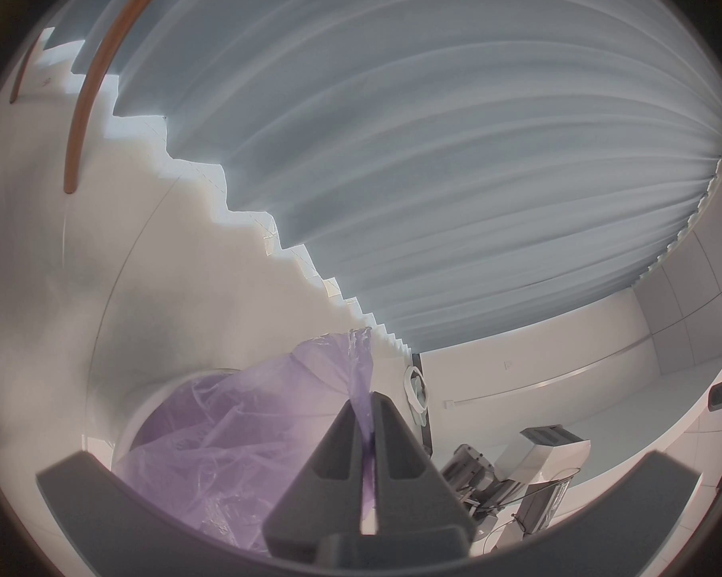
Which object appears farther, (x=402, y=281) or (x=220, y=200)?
(x=402, y=281)

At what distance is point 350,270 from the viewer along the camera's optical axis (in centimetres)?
77.5

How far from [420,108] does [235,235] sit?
0.52m

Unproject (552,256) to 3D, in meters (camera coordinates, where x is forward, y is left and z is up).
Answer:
(0.752, -0.903, 0.154)

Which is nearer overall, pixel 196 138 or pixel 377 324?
pixel 196 138

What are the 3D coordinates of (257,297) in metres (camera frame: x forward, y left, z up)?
(0.531, 0.281, -0.024)

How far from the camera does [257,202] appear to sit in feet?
1.59

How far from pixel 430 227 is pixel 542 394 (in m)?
2.11

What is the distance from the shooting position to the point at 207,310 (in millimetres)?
382

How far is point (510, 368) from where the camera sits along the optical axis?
167.3cm

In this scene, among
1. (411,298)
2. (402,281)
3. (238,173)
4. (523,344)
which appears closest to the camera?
(238,173)

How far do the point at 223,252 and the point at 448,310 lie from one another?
114.3 centimetres

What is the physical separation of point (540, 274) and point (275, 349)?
1.25 meters

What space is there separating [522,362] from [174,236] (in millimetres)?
2500

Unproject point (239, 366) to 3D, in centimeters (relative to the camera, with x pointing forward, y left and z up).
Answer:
(42.2, 28.1, -18.0)

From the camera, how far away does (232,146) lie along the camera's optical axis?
38.4cm

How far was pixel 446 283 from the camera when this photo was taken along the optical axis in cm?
93.8

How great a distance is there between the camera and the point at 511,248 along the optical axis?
0.70 metres

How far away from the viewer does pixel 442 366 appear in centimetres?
196.6

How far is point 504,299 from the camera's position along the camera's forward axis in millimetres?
1082

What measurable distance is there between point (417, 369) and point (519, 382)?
1035mm

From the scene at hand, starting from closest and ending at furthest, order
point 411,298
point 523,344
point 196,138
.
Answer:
point 196,138
point 411,298
point 523,344
